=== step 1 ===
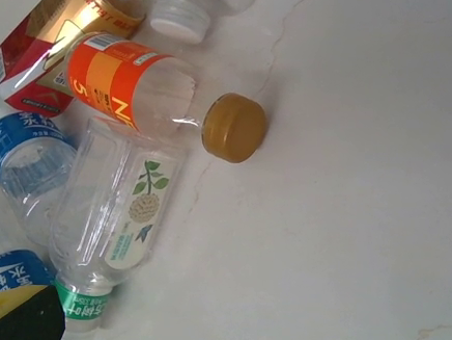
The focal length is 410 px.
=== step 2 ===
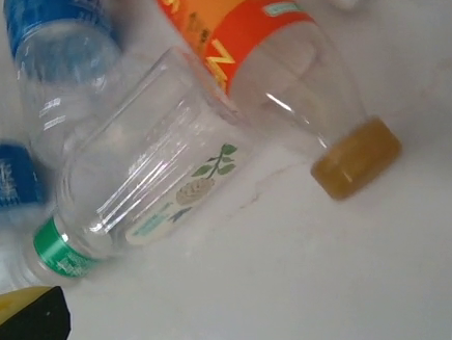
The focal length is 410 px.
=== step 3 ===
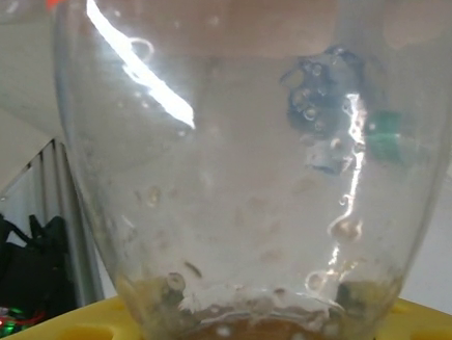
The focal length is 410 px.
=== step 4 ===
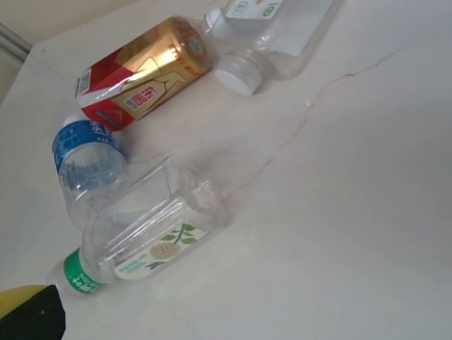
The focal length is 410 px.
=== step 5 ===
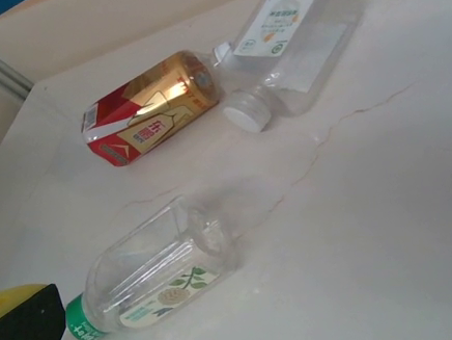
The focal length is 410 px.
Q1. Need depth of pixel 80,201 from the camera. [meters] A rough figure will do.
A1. Maybe 0.49 meters.

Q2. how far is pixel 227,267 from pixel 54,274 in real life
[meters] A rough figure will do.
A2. About 0.23 meters.

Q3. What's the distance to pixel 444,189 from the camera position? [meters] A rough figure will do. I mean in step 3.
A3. Its depth is about 0.25 meters.

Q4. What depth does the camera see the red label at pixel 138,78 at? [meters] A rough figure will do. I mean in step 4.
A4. About 0.41 meters from the camera.

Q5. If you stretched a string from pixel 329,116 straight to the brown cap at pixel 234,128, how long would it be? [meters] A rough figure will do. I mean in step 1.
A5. I'd say 0.06 meters.

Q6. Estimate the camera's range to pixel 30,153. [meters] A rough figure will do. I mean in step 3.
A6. Depth: 0.72 meters.

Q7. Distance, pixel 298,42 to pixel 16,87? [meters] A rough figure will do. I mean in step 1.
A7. My estimate is 0.24 meters.

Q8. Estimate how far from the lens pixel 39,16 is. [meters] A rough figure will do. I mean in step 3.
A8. It's about 0.36 meters away.

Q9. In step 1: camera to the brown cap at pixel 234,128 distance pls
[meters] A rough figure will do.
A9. Its depth is about 0.23 meters.

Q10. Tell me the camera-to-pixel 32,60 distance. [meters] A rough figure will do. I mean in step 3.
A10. Roughly 0.40 meters from the viewpoint.

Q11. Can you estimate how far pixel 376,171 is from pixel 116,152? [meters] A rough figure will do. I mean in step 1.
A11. I get 0.16 meters.

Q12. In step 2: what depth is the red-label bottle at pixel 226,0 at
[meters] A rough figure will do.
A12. 0.19 meters, roughly.

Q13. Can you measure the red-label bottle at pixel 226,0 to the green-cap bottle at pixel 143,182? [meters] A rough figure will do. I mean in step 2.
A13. About 0.10 meters.

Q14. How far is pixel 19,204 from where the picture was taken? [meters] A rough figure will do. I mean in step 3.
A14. Roughly 0.66 meters from the viewpoint.

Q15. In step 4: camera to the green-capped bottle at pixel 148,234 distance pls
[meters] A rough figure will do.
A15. I'd say 0.31 meters.

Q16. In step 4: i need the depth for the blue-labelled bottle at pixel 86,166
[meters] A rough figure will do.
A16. Depth: 0.39 meters.

